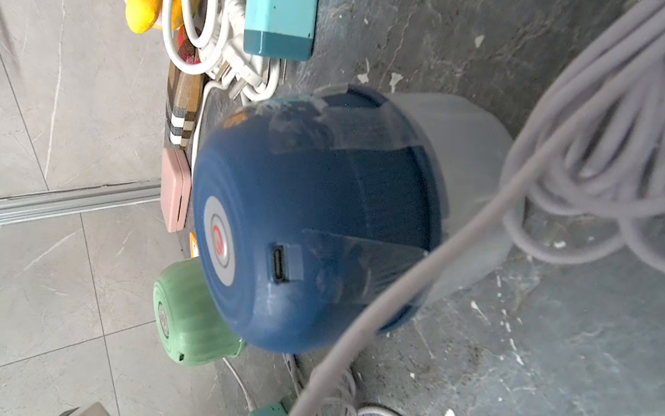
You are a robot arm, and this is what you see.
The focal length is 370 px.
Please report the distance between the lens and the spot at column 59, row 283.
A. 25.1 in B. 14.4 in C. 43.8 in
A
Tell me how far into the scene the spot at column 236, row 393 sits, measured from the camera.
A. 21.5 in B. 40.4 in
A
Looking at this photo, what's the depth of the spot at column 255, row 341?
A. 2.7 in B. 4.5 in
B
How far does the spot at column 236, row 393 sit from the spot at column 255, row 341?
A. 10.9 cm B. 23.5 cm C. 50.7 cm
C
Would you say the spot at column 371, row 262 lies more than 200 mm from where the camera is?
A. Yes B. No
B
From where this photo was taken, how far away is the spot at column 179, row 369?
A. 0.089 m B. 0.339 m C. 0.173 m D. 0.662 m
D
